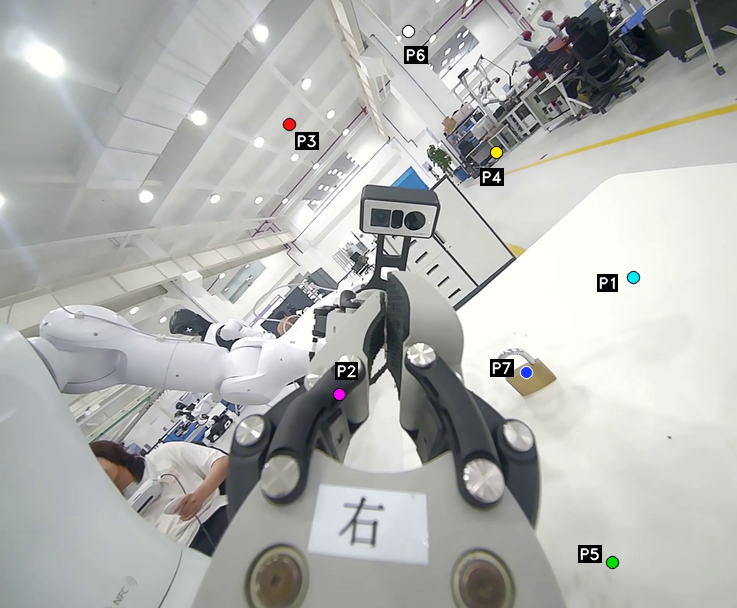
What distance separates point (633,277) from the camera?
1.0 ft.
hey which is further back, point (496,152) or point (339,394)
Point (496,152).
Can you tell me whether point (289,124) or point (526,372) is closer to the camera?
Point (526,372).
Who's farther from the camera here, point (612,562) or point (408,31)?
Point (408,31).
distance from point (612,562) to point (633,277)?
1.0 ft.
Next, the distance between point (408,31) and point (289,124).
10.0 ft.
